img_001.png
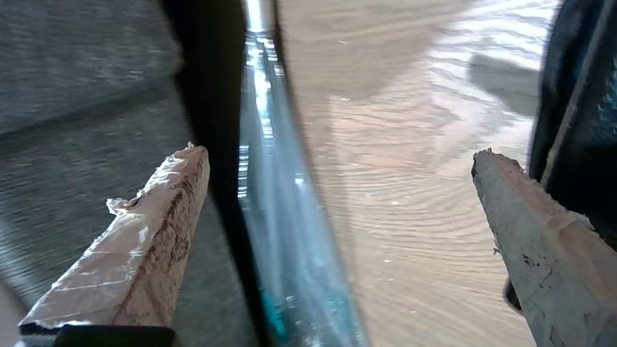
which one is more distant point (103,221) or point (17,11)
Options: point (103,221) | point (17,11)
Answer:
point (103,221)
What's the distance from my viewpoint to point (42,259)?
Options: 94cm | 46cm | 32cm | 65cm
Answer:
32cm
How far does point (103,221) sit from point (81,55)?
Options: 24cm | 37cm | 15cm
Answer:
15cm
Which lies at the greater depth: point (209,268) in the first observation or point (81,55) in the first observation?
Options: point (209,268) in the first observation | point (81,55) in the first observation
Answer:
point (209,268) in the first observation
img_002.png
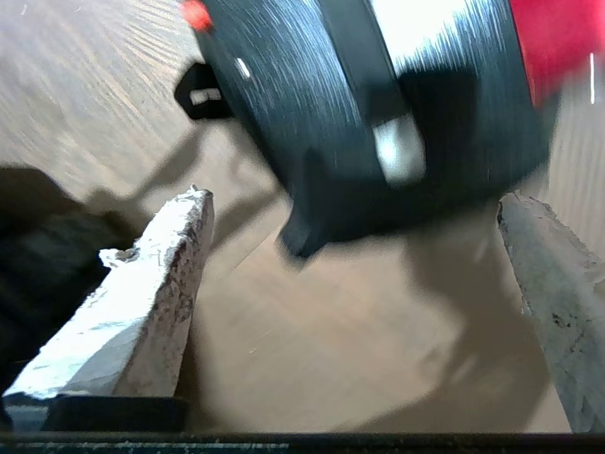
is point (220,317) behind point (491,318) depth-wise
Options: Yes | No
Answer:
Yes
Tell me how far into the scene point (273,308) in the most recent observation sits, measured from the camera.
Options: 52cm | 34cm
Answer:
52cm
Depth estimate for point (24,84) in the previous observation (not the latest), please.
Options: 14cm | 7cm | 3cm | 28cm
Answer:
28cm
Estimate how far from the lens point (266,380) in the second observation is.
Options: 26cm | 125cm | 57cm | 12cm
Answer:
57cm
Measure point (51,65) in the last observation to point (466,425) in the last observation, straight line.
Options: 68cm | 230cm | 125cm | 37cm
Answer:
68cm
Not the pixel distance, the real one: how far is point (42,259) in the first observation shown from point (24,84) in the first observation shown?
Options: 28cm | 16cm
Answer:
16cm
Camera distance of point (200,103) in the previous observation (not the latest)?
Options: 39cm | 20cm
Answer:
39cm
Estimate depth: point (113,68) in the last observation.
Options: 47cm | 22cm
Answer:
47cm
